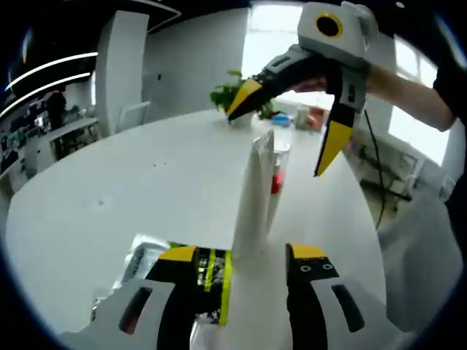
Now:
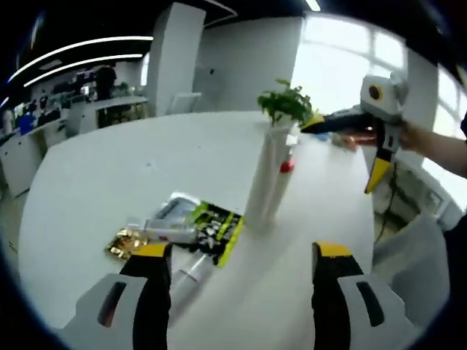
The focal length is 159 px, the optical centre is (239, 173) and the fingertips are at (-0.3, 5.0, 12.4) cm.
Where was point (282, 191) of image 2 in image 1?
[274, 210]
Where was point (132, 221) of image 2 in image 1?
[100, 294]
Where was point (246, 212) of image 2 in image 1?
[234, 244]
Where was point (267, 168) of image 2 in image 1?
[255, 189]
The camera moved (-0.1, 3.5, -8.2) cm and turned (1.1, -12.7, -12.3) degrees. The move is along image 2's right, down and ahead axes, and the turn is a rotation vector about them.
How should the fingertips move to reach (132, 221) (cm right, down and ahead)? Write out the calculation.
Match in image 1: (100, 294)
Lens distortion: too large to triangulate
Depth ≈ 20.8 cm
Right of the camera ≈ -17.5 cm
Down from the camera ≈ 7.9 cm
Offset = (right, down, depth) - fingertips = (-17.5, 7.9, 20.8) - (-0.3, 5.0, 12.4) = (-17.2, 2.9, 8.4) cm
Between the fingers? no
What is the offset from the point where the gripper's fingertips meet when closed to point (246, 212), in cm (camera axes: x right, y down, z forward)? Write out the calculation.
Match in image 1: (234, 244)
Lens distortion: too large to triangulate
Depth ≈ 23.9 cm
Right of the camera ≈ 1.1 cm
Down from the camera ≈ 6.1 cm
Offset = (right, down, depth) - fingertips = (1.1, 6.1, 23.9) - (-0.3, 5.0, 12.4) = (1.4, 1.1, 11.5) cm
Between the fingers? no
